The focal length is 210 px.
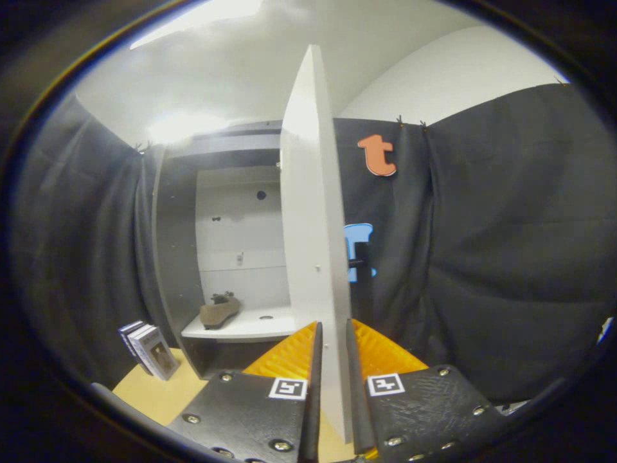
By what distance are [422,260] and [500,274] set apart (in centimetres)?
44.0

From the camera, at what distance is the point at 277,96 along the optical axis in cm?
180.0

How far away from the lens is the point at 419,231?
953 millimetres

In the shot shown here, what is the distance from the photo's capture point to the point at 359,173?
3.155 feet

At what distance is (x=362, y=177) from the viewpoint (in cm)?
96.2

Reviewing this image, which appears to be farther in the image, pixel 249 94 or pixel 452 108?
pixel 249 94

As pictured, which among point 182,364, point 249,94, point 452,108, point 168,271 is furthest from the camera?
point 249,94

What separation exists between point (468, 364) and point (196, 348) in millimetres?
1149

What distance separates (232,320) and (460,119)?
1.377 m

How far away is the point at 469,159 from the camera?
70.4 cm

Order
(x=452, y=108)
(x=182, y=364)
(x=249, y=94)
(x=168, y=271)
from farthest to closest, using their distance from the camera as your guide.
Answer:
1. (x=249, y=94)
2. (x=452, y=108)
3. (x=182, y=364)
4. (x=168, y=271)

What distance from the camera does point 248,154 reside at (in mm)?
541

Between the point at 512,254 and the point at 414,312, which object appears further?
the point at 414,312

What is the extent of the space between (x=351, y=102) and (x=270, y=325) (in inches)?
101.76

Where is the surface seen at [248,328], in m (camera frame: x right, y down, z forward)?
(-0.170, 0.296, 0.496)

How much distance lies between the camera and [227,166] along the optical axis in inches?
28.39

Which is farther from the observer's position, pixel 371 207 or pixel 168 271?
pixel 371 207

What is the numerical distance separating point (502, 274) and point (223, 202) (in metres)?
1.147

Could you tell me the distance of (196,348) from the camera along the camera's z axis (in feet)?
1.580

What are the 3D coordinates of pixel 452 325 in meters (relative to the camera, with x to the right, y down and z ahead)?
(0.688, 0.528, 0.752)

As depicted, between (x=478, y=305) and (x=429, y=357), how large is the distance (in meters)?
0.547

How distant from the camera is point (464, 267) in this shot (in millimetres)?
740

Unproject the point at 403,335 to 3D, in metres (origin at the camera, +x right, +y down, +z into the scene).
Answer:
(0.526, 0.682, 0.976)
